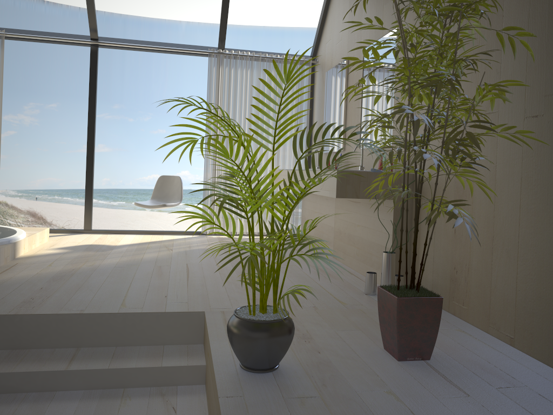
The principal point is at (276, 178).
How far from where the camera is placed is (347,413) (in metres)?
1.49

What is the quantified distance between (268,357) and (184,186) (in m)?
14.1

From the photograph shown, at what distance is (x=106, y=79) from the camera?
48.7 ft

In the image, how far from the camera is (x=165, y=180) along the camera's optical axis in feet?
16.8

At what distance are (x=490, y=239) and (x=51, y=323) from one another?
2.21 meters

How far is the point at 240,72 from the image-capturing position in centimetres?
544

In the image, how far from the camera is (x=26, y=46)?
1380 cm

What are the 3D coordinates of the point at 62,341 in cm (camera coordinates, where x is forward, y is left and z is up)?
(237, 106, -81)

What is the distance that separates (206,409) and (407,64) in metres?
1.63

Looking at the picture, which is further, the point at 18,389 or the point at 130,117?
the point at 130,117

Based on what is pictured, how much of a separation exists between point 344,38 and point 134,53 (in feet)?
39.2

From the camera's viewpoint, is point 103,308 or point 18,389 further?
point 103,308

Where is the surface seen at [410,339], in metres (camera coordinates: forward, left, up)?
(1.92, -0.54, -0.64)

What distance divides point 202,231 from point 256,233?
0.61 m

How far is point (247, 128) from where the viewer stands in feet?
17.9

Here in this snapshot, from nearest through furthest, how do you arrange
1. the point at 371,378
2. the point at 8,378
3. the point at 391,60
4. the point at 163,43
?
the point at 371,378
the point at 8,378
the point at 391,60
the point at 163,43

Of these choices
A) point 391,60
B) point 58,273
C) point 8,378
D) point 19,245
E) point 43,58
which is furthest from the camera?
point 43,58

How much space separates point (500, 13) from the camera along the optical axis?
2339 mm

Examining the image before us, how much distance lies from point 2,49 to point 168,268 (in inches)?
124

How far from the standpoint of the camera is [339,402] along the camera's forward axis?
5.13ft

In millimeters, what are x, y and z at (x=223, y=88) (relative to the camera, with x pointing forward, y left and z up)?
(5362, 597, 1008)

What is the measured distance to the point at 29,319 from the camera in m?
2.34

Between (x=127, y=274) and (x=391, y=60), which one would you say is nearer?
(x=127, y=274)
